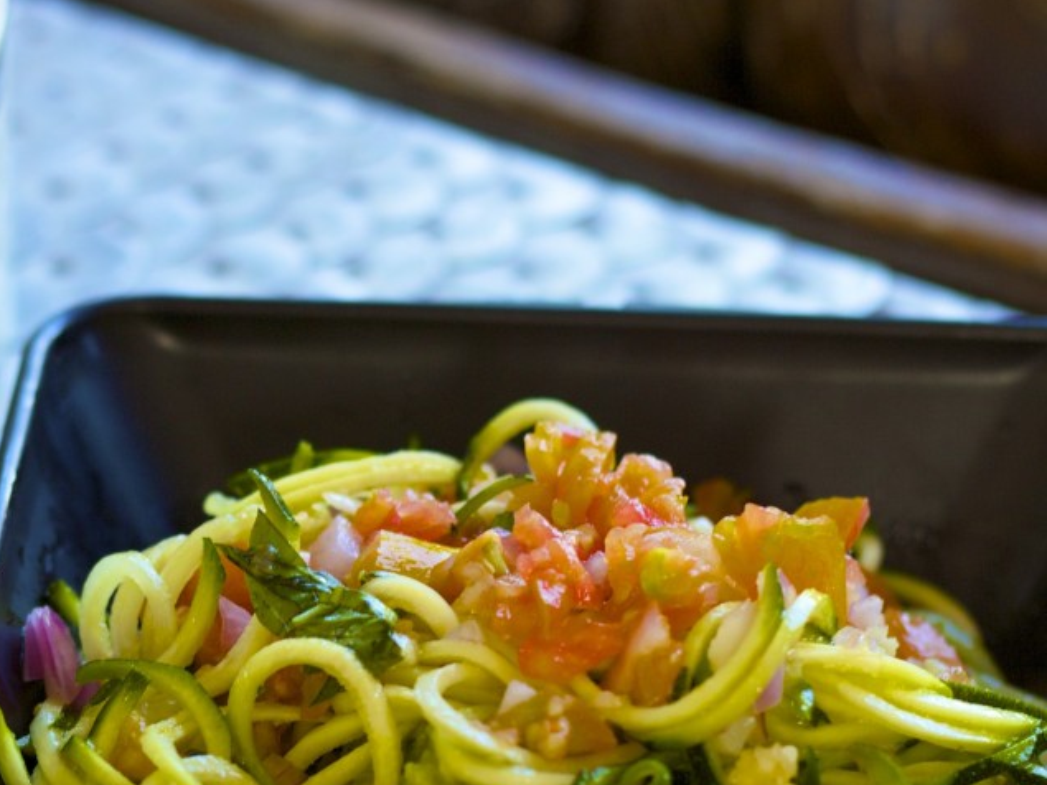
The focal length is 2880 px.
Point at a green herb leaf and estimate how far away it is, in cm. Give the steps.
Location: (314, 599)
Edges: (220, 548), (401, 658)
Span in pixels = √((401 − 220)² + (658 − 548)²) = 212 px
Actual span ≈ 2.9 cm
Depth = focal length × actual span ÷ span in pixels = 2880 × 2.9 ÷ 212 = 39.4 cm
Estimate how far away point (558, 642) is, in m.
0.382
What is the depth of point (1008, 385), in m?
0.453
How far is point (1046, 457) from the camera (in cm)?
45.4
